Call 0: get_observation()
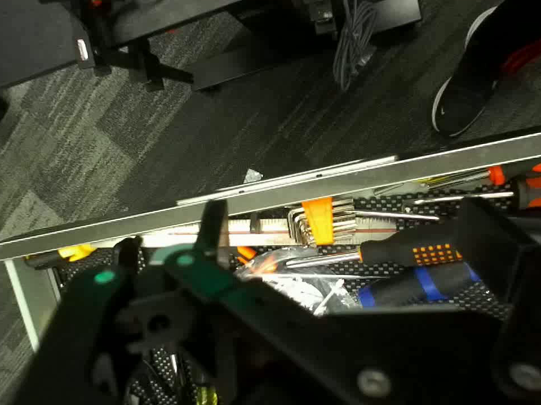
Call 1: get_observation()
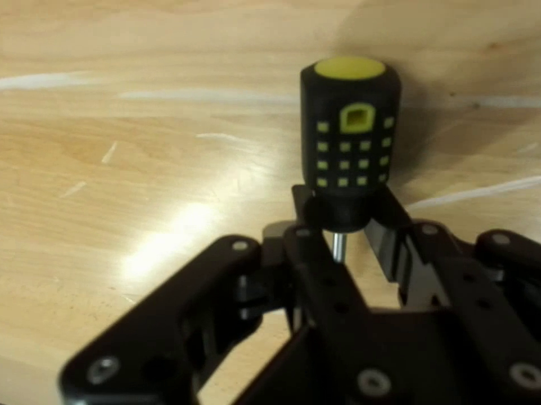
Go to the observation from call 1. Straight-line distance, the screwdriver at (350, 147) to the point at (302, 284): 5.7 cm.
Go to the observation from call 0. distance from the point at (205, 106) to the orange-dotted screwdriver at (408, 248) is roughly 85.4 cm
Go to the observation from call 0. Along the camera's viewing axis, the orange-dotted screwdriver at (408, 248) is 39.0 cm out.
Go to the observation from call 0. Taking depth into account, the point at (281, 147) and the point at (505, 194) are 75.7 cm apart.
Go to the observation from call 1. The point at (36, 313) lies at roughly 35.8 cm from the camera.
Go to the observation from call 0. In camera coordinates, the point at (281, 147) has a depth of 108.7 cm.
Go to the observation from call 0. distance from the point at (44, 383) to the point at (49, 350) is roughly 0.8 cm
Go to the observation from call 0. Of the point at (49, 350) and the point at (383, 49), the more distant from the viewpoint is the point at (383, 49).
